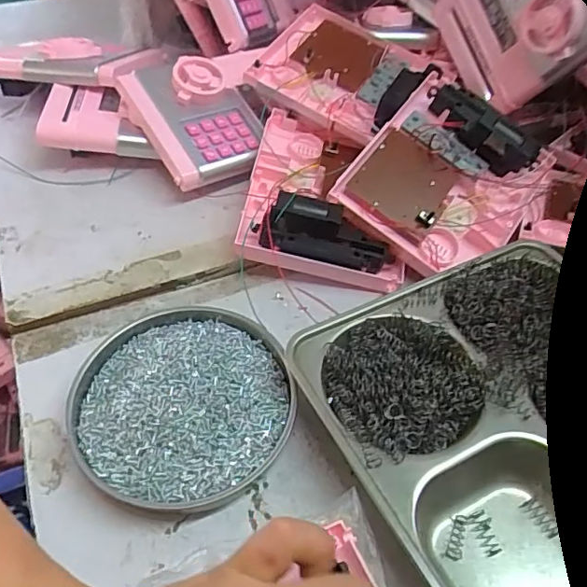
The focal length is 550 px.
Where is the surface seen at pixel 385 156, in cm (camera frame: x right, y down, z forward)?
(7.6, -11.3, 44.9)

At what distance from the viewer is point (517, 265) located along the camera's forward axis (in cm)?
38.6

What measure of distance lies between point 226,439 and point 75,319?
0.517ft

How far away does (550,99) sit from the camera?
1.678ft

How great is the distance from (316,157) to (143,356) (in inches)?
9.27

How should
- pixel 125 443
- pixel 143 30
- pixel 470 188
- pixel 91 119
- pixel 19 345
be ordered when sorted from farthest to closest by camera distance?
pixel 143 30, pixel 91 119, pixel 470 188, pixel 19 345, pixel 125 443

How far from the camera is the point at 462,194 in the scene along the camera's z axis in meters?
0.442

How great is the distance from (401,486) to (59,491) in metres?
0.198

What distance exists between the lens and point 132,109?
499 mm

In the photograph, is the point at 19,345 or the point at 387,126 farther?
the point at 387,126

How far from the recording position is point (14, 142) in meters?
0.589

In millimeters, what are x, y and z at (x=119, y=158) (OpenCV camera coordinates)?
(-159, -124, 502)

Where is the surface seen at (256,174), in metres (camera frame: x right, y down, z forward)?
(-0.031, -0.098, 0.454)

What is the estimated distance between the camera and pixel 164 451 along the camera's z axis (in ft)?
1.048

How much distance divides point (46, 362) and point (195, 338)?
10.8 cm

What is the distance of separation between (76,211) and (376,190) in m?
0.257

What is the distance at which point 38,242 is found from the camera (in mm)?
449

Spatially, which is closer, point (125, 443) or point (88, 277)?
point (125, 443)

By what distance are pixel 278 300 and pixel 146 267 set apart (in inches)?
4.24

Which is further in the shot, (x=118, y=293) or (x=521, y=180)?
(x=521, y=180)

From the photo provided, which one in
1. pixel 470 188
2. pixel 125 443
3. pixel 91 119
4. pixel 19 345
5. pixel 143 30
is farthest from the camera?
pixel 143 30

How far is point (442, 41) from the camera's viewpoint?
1.805 ft

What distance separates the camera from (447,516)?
11.83 inches
